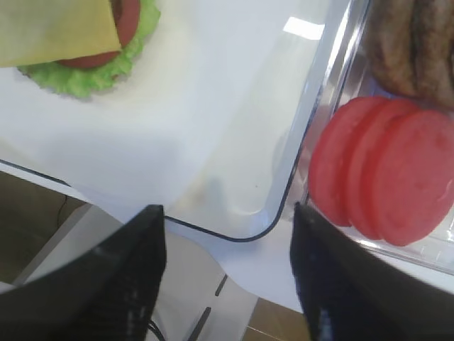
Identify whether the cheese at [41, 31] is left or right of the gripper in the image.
Hmm, left.
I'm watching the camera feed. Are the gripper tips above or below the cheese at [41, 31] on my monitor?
In the shot, the gripper tips are below the cheese at [41, 31].
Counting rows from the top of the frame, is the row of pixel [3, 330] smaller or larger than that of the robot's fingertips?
The row number is larger for pixel [3, 330].
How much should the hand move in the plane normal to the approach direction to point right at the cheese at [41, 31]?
Shift 11.3 cm left and 6.2 cm up.
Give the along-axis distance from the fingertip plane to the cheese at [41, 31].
About 12.2 cm along the axis.
